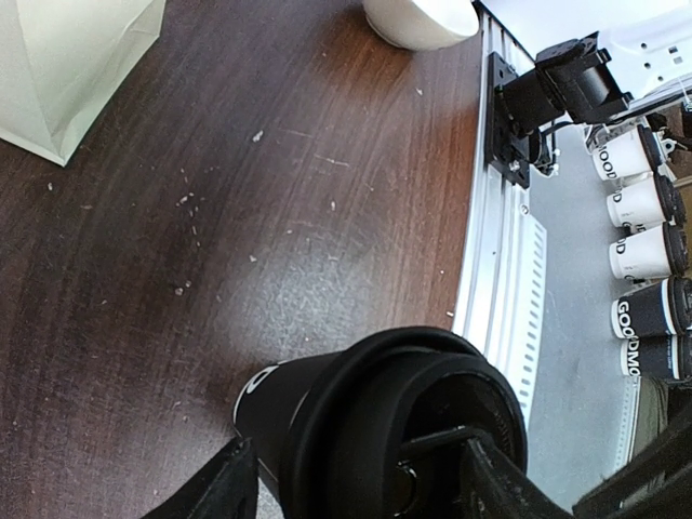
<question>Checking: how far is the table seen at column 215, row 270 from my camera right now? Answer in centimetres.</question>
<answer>around 18.0 cm</answer>
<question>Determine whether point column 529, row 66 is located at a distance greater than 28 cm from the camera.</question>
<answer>yep</answer>
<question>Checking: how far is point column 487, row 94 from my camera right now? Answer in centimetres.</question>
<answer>around 36.8 cm</answer>
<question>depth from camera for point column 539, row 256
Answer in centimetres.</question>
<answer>around 35.6 cm</answer>
